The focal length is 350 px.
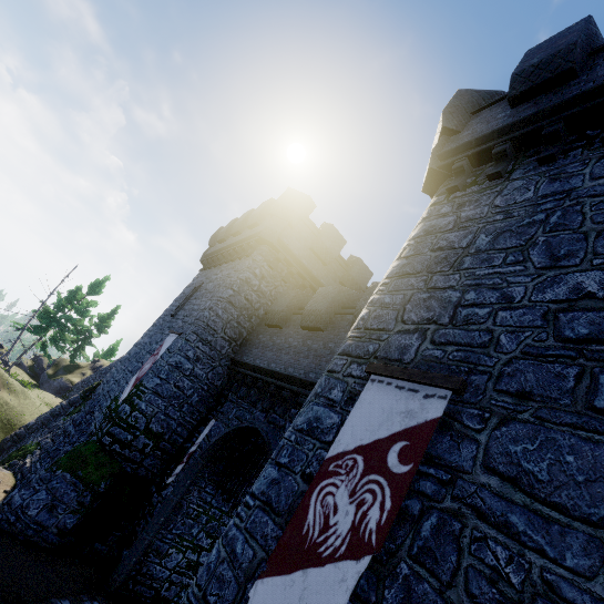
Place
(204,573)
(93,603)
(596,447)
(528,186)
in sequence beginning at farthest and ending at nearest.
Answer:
(93,603), (528,186), (204,573), (596,447)

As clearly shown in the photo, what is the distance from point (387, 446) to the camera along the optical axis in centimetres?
467

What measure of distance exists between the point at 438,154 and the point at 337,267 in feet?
34.9

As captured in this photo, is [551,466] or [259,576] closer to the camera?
[551,466]

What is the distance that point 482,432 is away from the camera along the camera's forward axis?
400cm

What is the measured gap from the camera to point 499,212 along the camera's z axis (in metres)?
6.63

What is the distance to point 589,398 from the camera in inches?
138

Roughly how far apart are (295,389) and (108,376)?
1554cm

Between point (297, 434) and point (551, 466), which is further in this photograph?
point (297, 434)

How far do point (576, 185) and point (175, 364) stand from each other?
47.8 ft

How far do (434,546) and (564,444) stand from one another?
1.65 meters

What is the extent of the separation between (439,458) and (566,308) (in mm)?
2463

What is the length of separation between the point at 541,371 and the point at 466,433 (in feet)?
3.71

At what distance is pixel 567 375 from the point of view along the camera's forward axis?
3.79 m

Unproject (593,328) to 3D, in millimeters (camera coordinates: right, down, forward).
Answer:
(3349, 307, 3944)

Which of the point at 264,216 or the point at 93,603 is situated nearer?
the point at 93,603

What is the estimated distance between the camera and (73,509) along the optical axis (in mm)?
12304

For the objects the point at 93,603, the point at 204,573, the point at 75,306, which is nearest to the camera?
the point at 204,573

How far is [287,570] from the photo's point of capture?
4432 mm

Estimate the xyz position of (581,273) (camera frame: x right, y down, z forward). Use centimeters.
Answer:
(368, -38, 454)

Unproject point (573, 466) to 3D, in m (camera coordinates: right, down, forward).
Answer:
(2.55, 1.54, 3.21)

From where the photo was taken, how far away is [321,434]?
5.79 meters

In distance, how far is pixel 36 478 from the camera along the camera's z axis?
1271 centimetres
